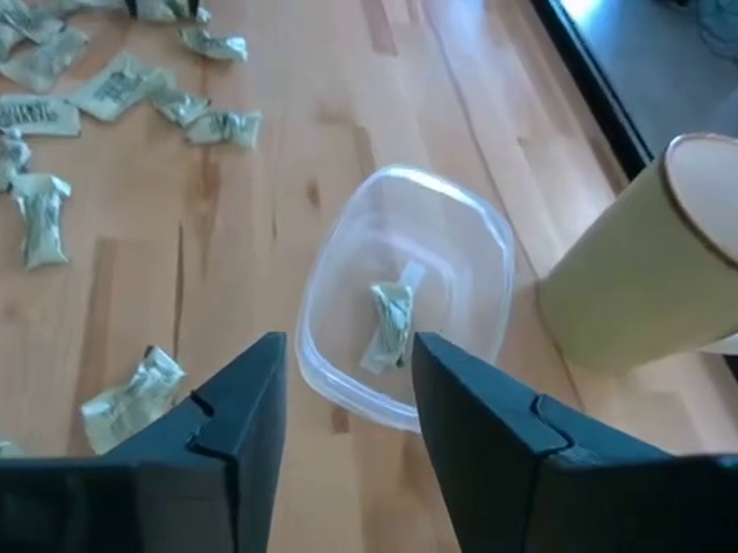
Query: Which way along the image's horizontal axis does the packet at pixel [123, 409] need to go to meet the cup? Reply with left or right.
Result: right
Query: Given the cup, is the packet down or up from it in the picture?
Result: down
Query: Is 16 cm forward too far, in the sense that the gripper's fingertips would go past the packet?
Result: Yep.
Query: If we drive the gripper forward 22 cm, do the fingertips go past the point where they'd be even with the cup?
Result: Yep.
